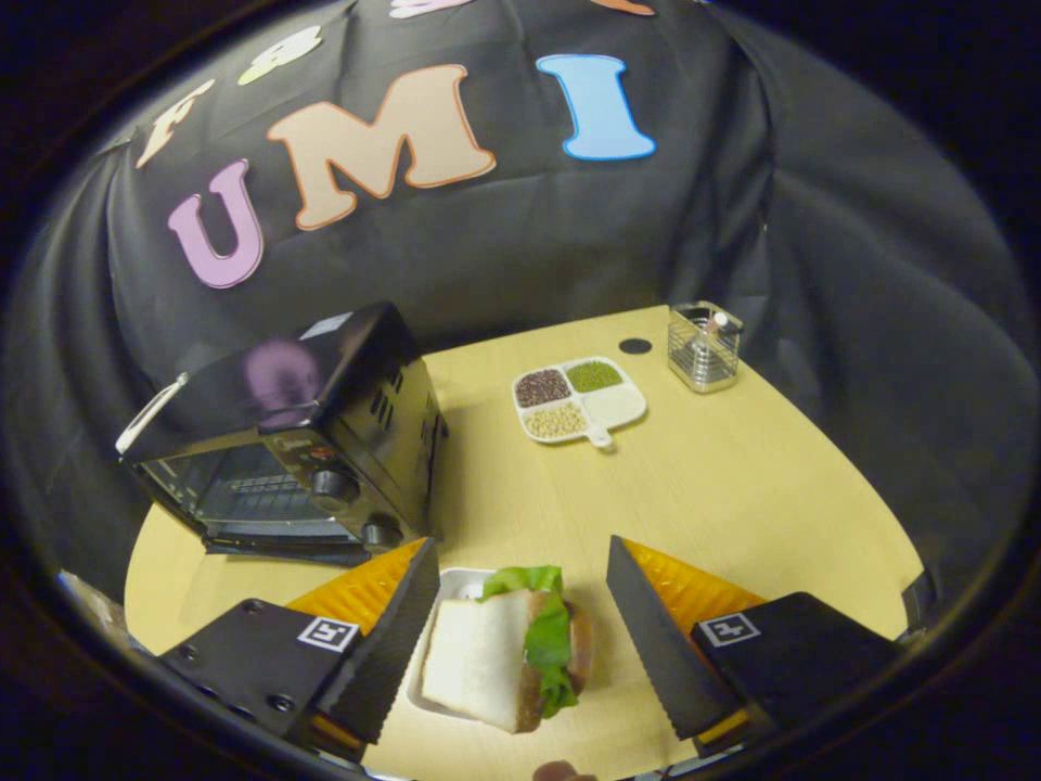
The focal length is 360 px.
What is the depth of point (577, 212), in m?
0.542
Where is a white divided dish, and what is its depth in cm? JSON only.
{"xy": [587, 413], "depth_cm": 42.4}
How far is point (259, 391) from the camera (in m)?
0.225
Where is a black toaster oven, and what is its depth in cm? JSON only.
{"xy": [283, 448], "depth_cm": 18.4}
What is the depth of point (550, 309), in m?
0.673
